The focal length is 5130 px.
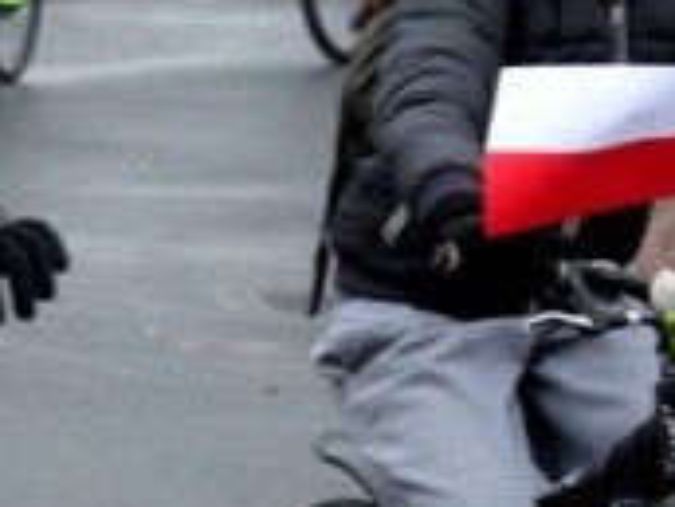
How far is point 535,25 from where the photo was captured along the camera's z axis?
6062 mm

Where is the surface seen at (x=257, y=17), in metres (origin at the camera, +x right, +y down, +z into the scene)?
(-0.34, -0.98, 21.44)

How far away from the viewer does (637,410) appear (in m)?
6.09

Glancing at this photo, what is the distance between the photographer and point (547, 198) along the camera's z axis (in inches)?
221

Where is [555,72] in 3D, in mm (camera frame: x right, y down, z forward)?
(236, -196, 5598)

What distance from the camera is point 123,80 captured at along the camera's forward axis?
18230mm

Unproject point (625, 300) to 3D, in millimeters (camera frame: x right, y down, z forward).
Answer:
(321, 52, 5763)

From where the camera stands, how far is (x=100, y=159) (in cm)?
1562

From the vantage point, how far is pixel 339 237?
20.6ft

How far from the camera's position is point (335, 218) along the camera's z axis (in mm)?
6295

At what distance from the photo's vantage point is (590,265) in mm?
5803

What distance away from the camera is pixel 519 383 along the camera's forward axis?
242 inches
